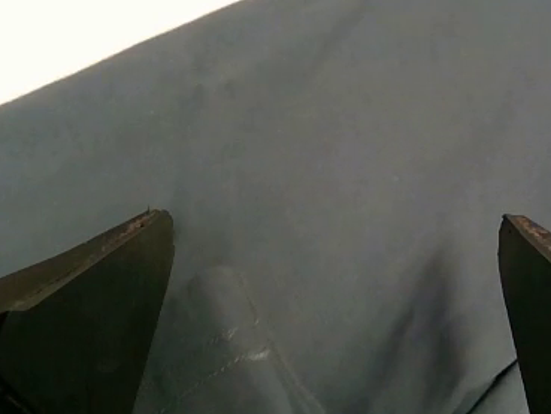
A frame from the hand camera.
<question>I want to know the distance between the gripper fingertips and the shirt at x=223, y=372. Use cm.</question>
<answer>About 4.5 cm</answer>
